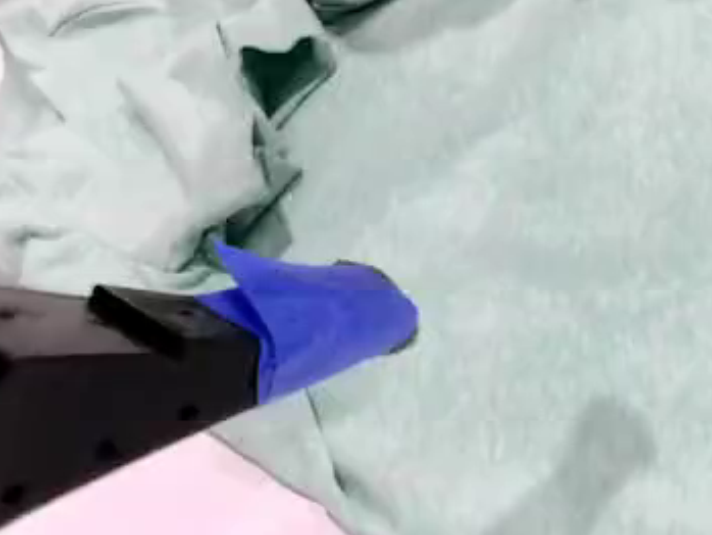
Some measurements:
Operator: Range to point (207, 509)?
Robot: 7.6 inches.
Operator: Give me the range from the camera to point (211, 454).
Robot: 7.9 inches.
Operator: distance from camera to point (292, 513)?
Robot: 7.1 inches.
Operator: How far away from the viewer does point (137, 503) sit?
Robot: 8.0 inches.
